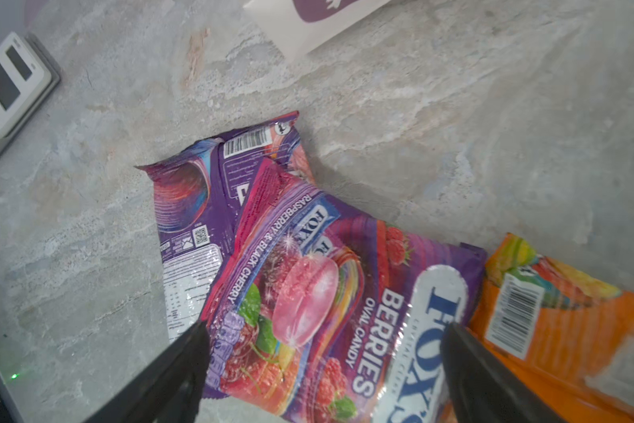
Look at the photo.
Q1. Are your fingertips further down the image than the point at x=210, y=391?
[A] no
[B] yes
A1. A

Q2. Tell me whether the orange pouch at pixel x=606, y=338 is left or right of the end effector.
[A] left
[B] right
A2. B

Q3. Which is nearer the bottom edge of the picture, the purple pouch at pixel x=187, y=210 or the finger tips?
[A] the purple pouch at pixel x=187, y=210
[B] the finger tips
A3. B

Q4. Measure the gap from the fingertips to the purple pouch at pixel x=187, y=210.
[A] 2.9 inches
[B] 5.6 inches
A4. B

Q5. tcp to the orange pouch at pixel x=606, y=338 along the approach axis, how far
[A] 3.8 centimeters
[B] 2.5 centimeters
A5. B

